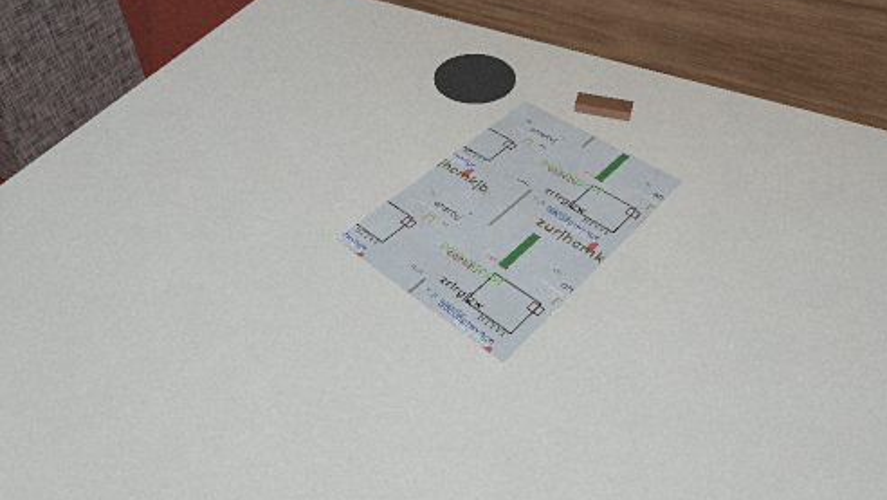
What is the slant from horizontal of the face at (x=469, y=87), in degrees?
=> 0 deg.
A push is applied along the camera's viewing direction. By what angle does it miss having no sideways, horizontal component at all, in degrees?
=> 42 deg.
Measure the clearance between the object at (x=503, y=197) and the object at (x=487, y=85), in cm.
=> 2.4 cm.
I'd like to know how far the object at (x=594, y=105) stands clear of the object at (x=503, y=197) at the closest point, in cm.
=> 2.1 cm.
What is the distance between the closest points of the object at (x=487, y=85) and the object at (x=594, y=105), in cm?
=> 7.9 cm.
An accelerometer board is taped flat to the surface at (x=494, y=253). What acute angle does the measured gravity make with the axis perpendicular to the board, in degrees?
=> 0 deg.
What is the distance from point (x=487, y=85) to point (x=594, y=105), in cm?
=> 13.1 cm.
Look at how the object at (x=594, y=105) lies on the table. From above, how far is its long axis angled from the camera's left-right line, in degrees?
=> 18 deg.
